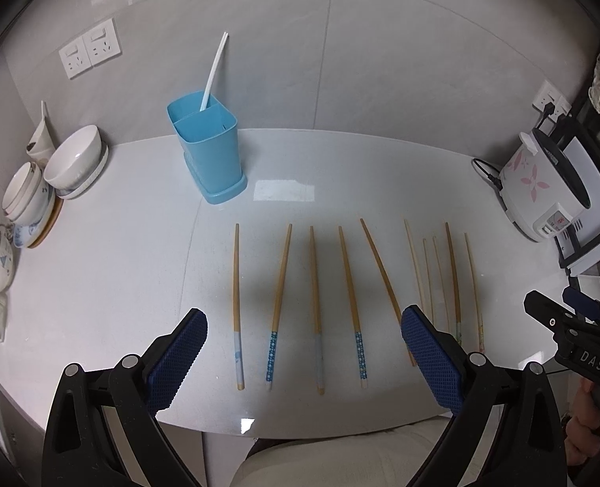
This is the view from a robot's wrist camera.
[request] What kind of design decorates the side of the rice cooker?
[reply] The rice cooker has a pink flower design on its side.
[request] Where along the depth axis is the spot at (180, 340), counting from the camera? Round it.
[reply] The spot at (180, 340) sits about 0.08 meters away.
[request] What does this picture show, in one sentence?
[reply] It shows a robot-style gripper over a white kitchen surface where chopsticks are spread out near a blue utensil holder, some dishes and a rice cooker.
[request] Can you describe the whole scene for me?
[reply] Several chopsticks are laid out in a loose row on a glossy white surface, with a blue utensil holder standing behind them. White bowls and dishes are stacked on the left, and a white rice cooker sits on the right. Black gripper fingers with blue pads reach in from the bottom, and a grey wall with power sockets is at the back.
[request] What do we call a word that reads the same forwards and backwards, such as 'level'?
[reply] A palindrome
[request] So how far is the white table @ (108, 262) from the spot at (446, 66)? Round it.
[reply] approx 0.71 meters
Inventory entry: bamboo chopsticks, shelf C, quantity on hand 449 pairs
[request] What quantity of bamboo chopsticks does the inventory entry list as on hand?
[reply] The entry lists 449 pairs on hand.
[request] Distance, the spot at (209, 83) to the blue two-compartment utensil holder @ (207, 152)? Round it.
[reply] Just about 0.15 meters.
